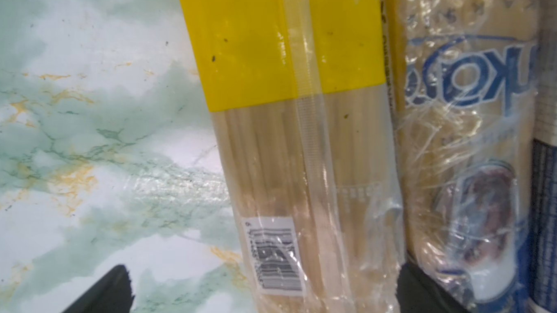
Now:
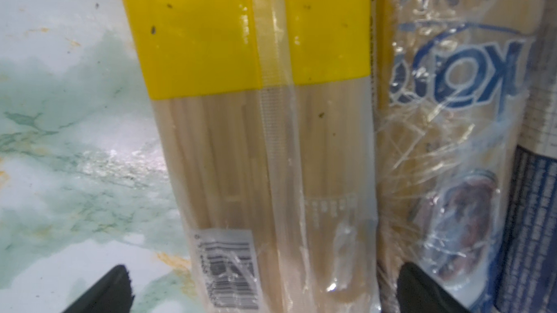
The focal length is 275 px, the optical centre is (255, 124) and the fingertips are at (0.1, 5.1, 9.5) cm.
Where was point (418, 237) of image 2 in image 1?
[442, 224]
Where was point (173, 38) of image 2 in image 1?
[228, 63]
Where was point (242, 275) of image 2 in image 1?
[286, 258]
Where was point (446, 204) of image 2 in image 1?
[465, 192]
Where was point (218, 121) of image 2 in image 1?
[263, 126]
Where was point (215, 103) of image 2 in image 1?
[260, 112]
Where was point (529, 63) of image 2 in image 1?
[532, 64]
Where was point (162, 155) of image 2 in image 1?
[218, 157]
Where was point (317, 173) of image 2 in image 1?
[346, 165]
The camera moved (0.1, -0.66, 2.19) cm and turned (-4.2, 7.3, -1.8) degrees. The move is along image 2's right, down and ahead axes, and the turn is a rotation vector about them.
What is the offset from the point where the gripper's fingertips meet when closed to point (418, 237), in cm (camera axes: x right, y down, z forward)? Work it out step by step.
Same point in image 1: (442, 224)
Lens distortion: small
Corrected for the turn = (442, 224) rotated by (4.2, -7.3, 1.8) degrees = (389, 200)
Shift in y = 200 - 237 = -37 px
Pixels from centre = 200 - 124 = 76 px
Depth = (focal length * move down - pixels from centre * move ahead) / shift = (275 * (-0.66) - 76 * 2.19) / (-37) = (-181.5 - 166.44) / (-37) = -347.94 / (-37) = 9.4 cm
Right of the camera ~ 5.6 cm
Down from the camera ~ 3.6 cm
Offset = (right, down, depth) - fingertips = (5.6, 3.6, 9.4) - (0.1, 5.1, 9.5) = (5.5, -1.5, -0.1) cm
Between the fingers? no
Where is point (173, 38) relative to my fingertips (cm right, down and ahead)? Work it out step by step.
Same point in image 1: (228, 63)
Lens distortion: small
Corrected for the turn = (228, 63) rotated by (4.2, -7.3, 1.8) degrees = (193, 38)
Shift in x = 193 - 173 = 20 px
Pixels from centre = 193 - 255 = -62 px
Depth = (focal length * move right - pixels from centre * move ahead) / shift = (275 * 0.1 - (-62) * 2.19) / 20 = (27.5 - (-135.78)) / 20 = 163.28 / 20 = 8.2 cm
Right of the camera ~ -2.5 cm
Down from the camera ~ -2.4 cm
Offset = (right, down, depth) - fingertips = (-2.5, -2.4, 8.2) - (0.1, 5.1, 9.5) = (-2.6, -7.5, -1.3) cm
Between the fingers? no
